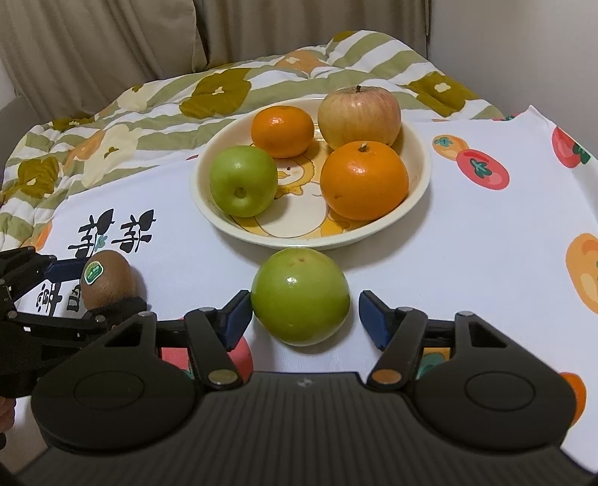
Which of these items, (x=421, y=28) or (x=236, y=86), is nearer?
(x=236, y=86)

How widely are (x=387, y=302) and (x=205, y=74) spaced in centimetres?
104.8

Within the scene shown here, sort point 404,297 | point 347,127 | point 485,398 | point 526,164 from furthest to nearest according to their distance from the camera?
1. point 526,164
2. point 347,127
3. point 404,297
4. point 485,398

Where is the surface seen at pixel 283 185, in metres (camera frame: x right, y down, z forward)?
(-0.017, -0.040, 0.240)

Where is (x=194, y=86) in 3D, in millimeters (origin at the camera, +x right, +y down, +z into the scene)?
(-396, -531, 866)

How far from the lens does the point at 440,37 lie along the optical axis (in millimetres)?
923

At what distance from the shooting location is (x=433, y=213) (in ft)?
0.683

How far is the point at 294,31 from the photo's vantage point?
1.021 meters

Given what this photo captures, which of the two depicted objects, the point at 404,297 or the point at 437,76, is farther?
the point at 437,76

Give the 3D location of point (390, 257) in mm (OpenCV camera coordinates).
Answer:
(61, 19, 189)

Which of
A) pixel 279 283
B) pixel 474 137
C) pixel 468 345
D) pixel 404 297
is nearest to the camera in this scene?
pixel 468 345

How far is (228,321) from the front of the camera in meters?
0.102

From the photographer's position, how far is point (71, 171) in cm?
69.0

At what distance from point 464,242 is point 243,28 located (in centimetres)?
124.4

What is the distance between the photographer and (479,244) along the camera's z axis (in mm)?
185

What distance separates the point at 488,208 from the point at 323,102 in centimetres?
17.2

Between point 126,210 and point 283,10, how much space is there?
116.4 centimetres

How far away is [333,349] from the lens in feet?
0.507

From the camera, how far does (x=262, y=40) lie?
103.2cm

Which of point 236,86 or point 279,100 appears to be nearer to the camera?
point 279,100

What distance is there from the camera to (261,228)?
21.0 cm

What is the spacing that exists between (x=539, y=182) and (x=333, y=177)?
239 mm

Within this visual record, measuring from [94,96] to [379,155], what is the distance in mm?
1571
